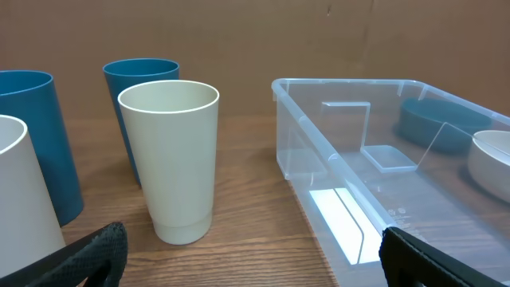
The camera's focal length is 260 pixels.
Question: If the photo were rotated 180 degrees, which side would the blue cup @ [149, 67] end up on, left or right?
Answer: right

Question: Suppose the blue cup gets bumped leftward in the photo. Does that move it toward the centre?
Answer: no

